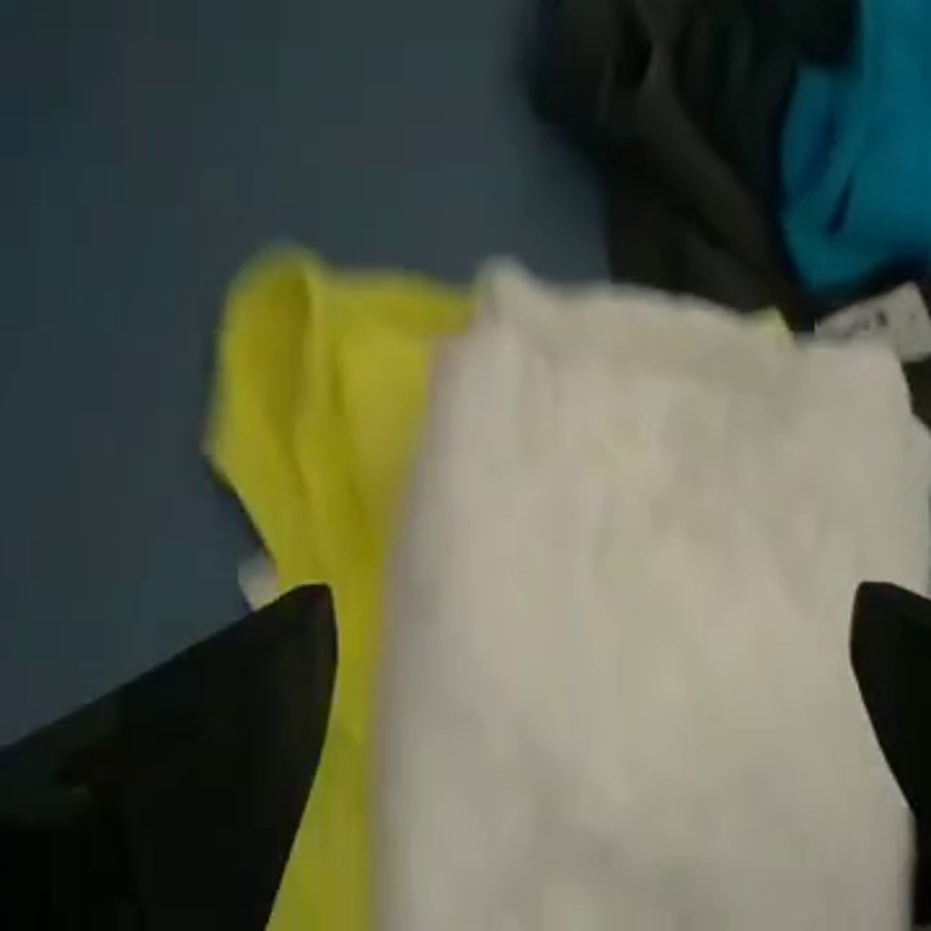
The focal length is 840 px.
(1) Are my fingertips within 500 mm of the yellow cloth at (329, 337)? Answer yes or no.
Solution: yes
(2) Relative to the hand, does the small white tag at (885, 319) fall on the left or right?
Solution: My answer: right.
(3) What's the forward offset of the small white tag at (885, 319) from the fingertips along the tool axis?
Solution: Around 355 mm forward.
